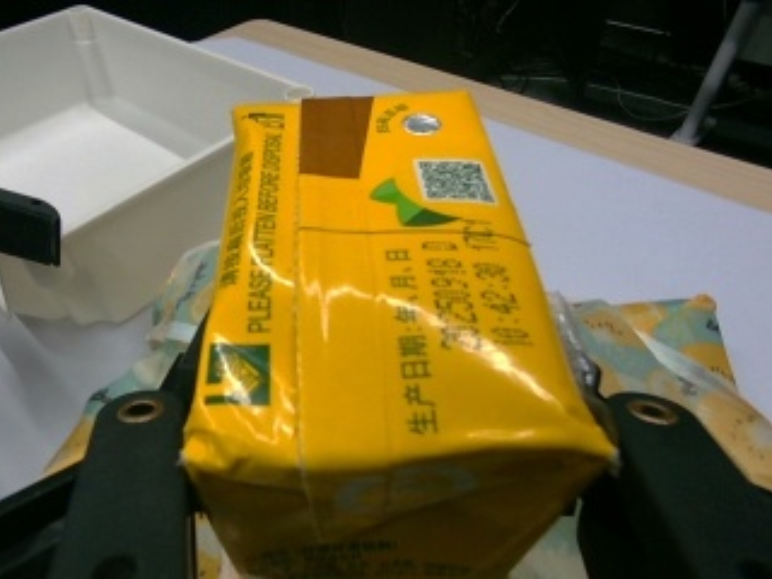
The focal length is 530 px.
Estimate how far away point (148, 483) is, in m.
0.060
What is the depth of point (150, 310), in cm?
31.4
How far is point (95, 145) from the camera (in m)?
0.451
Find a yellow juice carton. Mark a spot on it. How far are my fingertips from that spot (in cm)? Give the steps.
Where the fingertips would meet: pixel (361, 319), depth ≈ 11.2 cm
Yellow juice carton: pixel (396, 442), depth ≈ 6.1 cm
Forward = object depth − fingertip depth = 6.1 − 11.2 = -5.1 cm
Right of the fingertips ≈ 0.0 cm
Down from the fingertips ≈ 1.1 cm
Total distance = √(forward² + right² + down²) = √((-5.1)² + 0.0² + 1.1²) = 5.2 cm
